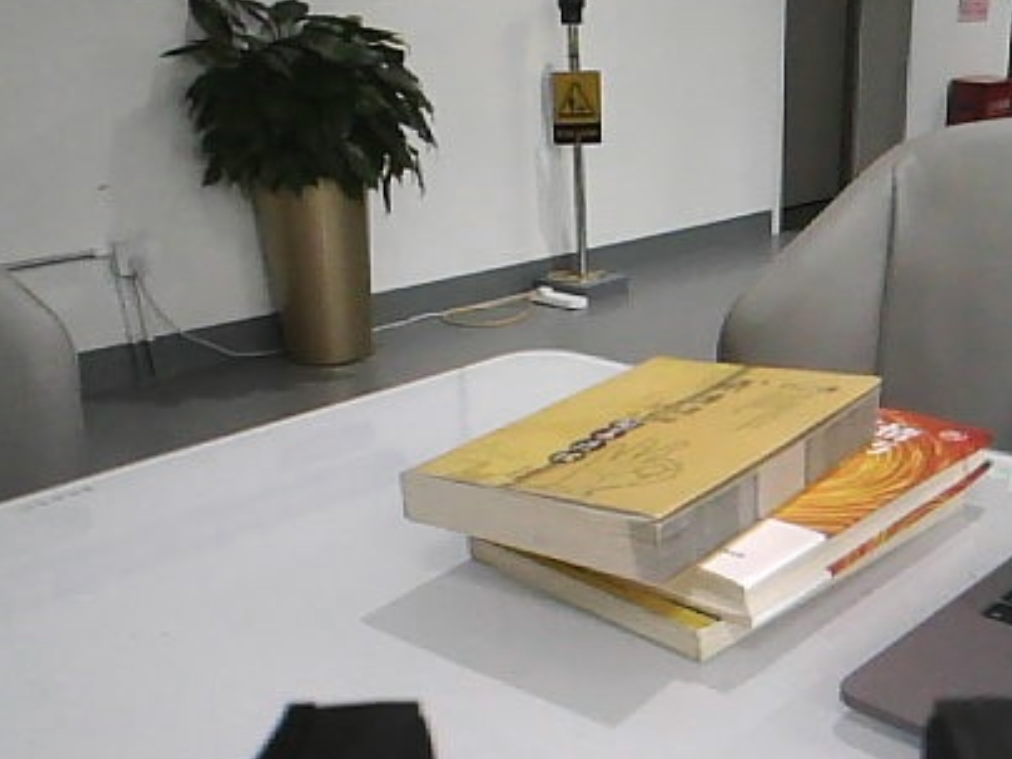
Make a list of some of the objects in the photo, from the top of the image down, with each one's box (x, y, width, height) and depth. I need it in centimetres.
1. yellow book: [401, 356, 478, 225], 52.8 cm
2. orange book: [656, 408, 336, 213], 62.1 cm
3. yellow book: [468, 478, 504, 183], 50.9 cm

